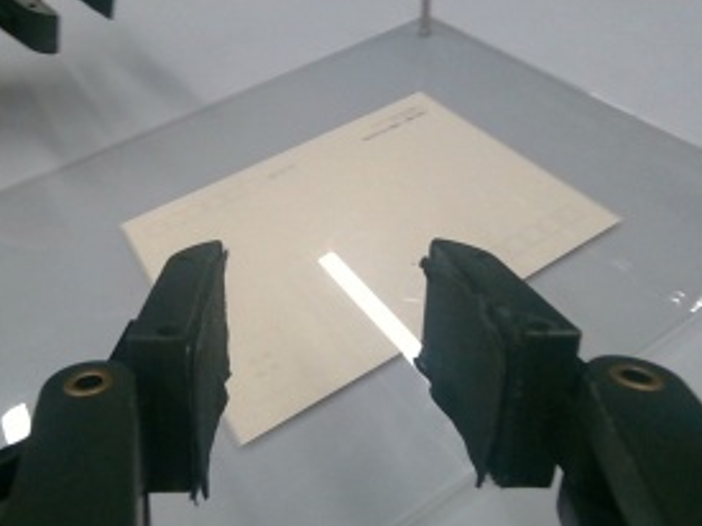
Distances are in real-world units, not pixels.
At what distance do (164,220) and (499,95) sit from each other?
0.197m

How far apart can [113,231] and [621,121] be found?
10.33 inches

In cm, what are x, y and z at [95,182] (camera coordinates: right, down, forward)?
(-13.7, -4.3, 28.2)

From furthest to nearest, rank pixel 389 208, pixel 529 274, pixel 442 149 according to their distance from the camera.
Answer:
pixel 442 149 > pixel 389 208 > pixel 529 274

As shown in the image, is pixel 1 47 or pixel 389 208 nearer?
pixel 389 208

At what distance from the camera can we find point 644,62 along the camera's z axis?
0.337 m

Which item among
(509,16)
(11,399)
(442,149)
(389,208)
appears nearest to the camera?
(11,399)

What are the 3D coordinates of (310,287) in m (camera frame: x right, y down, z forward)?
(-0.018, 0.010, 0.231)

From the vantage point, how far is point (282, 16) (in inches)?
15.86

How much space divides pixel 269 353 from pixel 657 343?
13.9 centimetres

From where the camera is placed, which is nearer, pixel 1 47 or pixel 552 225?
pixel 552 225

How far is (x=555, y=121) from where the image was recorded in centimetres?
30.4

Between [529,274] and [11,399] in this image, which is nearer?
[11,399]

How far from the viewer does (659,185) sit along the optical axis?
0.880 feet

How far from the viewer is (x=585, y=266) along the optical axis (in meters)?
0.236

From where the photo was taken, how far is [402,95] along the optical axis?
0.325 meters

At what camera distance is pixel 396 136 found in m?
0.298

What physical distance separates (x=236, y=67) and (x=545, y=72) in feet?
0.619

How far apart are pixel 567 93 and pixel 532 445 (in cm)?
28.6

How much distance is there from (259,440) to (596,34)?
1.062 ft

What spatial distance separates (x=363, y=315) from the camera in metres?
0.222

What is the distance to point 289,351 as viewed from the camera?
0.211m

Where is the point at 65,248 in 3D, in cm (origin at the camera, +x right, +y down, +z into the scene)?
(-13.7, -0.7, 25.0)
